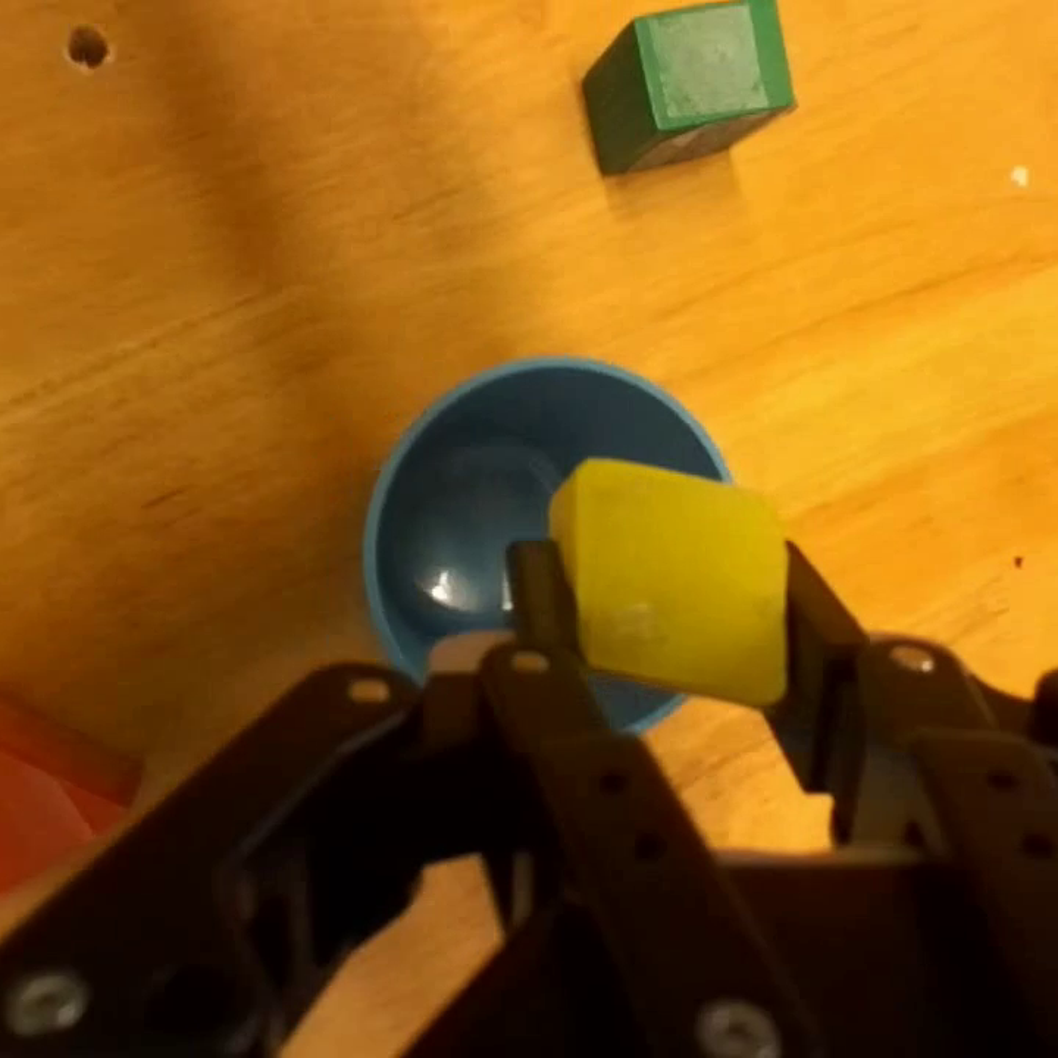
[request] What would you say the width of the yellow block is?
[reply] 0.031 m.
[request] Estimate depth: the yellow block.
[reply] 0.153 m.
